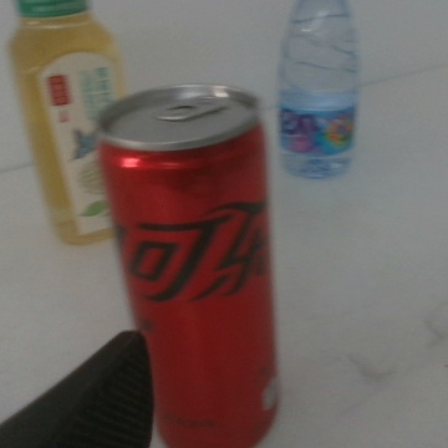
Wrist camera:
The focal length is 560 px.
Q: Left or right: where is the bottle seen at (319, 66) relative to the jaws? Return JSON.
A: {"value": "right"}
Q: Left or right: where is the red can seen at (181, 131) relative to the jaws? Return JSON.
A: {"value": "left"}
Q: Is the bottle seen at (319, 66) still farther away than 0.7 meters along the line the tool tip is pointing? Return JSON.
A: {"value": false}
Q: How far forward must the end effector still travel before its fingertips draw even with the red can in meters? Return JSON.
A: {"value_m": 0.075}
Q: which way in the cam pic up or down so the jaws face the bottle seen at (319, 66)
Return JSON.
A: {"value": "up"}
